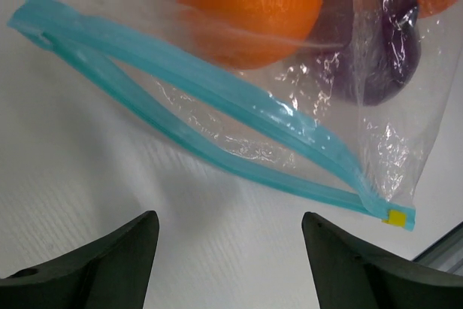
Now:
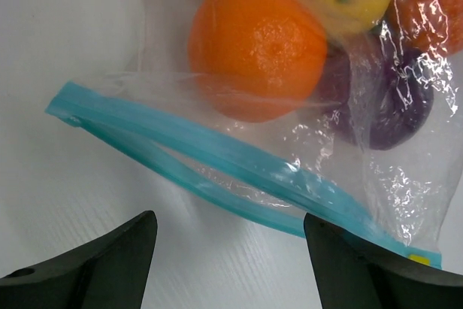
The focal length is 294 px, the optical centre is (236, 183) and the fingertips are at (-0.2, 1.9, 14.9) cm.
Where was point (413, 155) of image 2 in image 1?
[400, 110]
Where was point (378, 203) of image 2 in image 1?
[368, 157]
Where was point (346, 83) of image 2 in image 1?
[348, 24]
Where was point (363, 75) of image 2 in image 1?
[364, 21]
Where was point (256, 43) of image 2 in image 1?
out of view
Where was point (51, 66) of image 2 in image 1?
out of view
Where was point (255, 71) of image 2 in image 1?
[254, 5]
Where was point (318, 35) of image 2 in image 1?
out of view
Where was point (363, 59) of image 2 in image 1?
[363, 6]
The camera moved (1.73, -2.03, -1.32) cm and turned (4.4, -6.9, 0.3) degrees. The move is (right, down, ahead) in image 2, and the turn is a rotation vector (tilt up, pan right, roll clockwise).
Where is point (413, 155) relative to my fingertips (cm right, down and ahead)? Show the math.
In image 1: (400, 110)
Lens distortion: small
Without the rotation = (400, 110) rotated by (-4.4, 6.9, -0.3) degrees = (446, 128)
Parallax in x = 446 - 413 = 33 px
Pixels from centre = 446 - 236 = 210 px
Depth = (focal length * move right - pixels from centre * move ahead) / parallax = (294 * 1.73 - 210 * (-1.32)) / 33 = (508.62 - (-277.2)) / 33 = 785.82 / 33 = 23.8 cm
Right of the camera ≈ 14.5 cm
Down from the camera ≈ -2.3 cm
From the fingertips = (right, down, depth) - fingertips = (14.5, -2.3, 23.8) - (-0.2, 1.9, 14.9) = (14.7, -4.2, 8.9) cm
Would the fingertips close on that exact spot? no
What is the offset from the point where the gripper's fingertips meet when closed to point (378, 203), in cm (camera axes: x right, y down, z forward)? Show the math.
In image 1: (368, 157)
Lens distortion: small
Without the rotation = (368, 157) rotated by (-4.4, 6.9, -0.3) degrees = (412, 178)
Parallax in x = 412 - 378 = 34 px
Pixels from centre = 412 - 236 = 176 px
Depth = (focal length * move right - pixels from centre * move ahead) / parallax = (294 * 1.73 - 176 * (-1.32)) / 34 = (508.62 - (-232.32)) / 34 = 740.94 / 34 = 21.8 cm
Right of the camera = (x - centre x) * depth / focal length = (378 - 236) * 21.8 / 294 = 10.5 cm
Down from the camera = (y - centre y) * depth / focal length = (203 - 183) * 21.8 / 294 = 1.5 cm
From the fingertips = (right, down, depth) - fingertips = (10.5, 1.5, 21.8) - (-0.2, 1.9, 14.9) = (10.7, -0.4, 6.9) cm
Would the fingertips close on that exact spot? no
